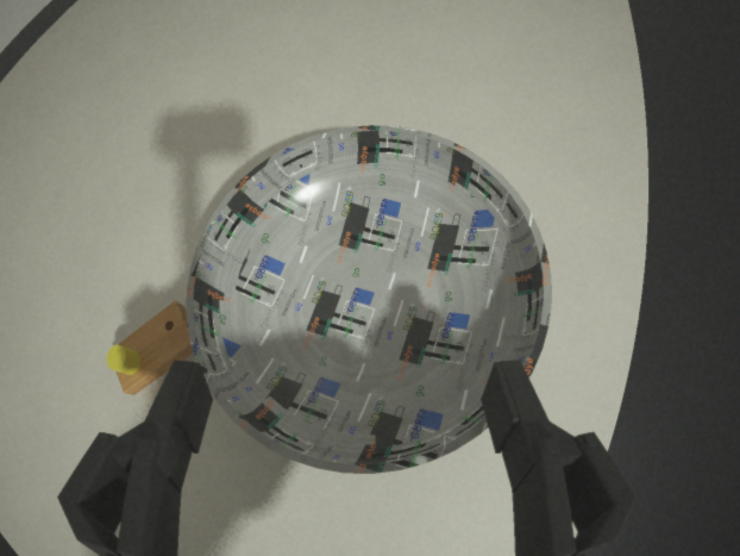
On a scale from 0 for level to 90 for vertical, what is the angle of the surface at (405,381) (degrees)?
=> about 24 degrees
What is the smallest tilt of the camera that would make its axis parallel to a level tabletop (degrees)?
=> about 68 degrees
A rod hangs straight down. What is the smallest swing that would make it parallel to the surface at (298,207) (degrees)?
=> about 53 degrees
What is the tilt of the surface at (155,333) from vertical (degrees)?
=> about 90 degrees
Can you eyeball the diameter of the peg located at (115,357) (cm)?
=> about 1.6 cm
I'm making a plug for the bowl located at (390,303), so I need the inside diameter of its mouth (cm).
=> about 16.7 cm
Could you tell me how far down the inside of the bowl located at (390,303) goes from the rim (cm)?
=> about 4.4 cm
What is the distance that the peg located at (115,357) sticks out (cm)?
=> about 1.5 cm
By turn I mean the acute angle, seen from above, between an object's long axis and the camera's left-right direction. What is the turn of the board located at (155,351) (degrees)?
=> about 36 degrees
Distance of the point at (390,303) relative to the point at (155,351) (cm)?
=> about 14.3 cm
